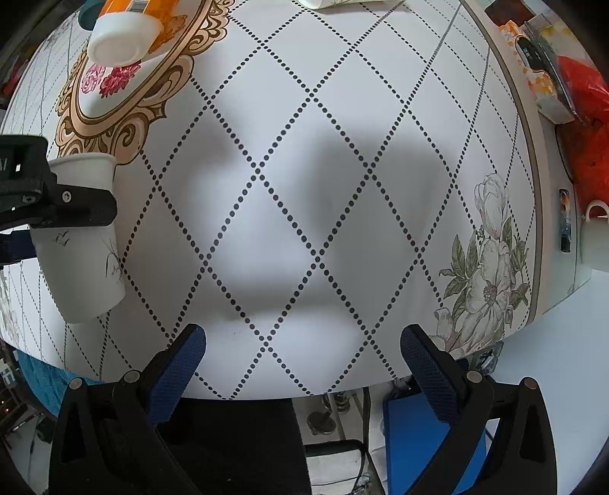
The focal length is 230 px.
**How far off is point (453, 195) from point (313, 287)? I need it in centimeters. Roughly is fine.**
16

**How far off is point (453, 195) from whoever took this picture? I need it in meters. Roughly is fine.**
0.18

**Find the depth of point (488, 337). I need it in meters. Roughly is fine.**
0.22

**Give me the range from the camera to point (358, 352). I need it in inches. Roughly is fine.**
8

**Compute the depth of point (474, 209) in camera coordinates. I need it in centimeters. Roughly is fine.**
18

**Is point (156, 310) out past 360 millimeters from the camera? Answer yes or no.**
no

